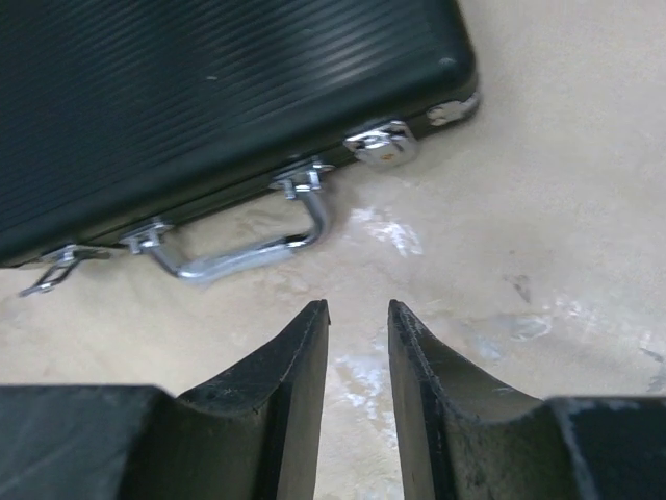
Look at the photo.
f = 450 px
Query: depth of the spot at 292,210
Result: The camera is separated from the spot at 292,210 by 26.8cm.
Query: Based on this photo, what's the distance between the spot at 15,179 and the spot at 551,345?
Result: The segment joining the spot at 15,179 and the spot at 551,345 has a length of 30.3cm.
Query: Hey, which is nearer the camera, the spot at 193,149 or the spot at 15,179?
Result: Between the spot at 193,149 and the spot at 15,179, the lens is nearest to the spot at 193,149.
